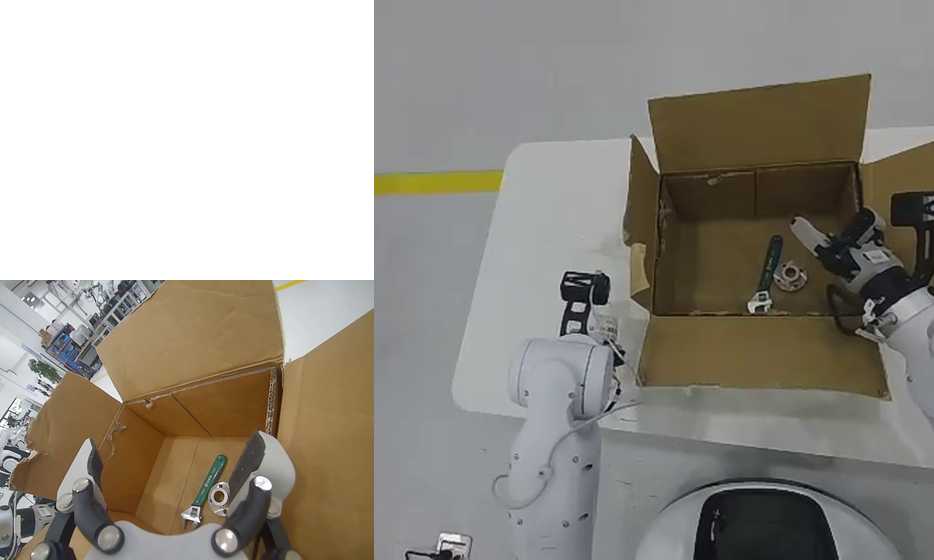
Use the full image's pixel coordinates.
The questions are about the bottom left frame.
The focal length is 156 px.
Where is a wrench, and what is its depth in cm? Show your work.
Location: (209, 484)
Edge pixels: (185, 528), (227, 461)
Size in the image = √((227 - 185)² + (528 - 461)²) = 79 px
True size ≈ 14.8 cm
Distance from the camera = focal length · true size / size in the image = 156 · 14.8 / 79 = 29.2 cm
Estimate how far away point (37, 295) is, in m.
4.42
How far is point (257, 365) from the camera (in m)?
0.15
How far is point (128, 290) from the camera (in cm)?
403.4
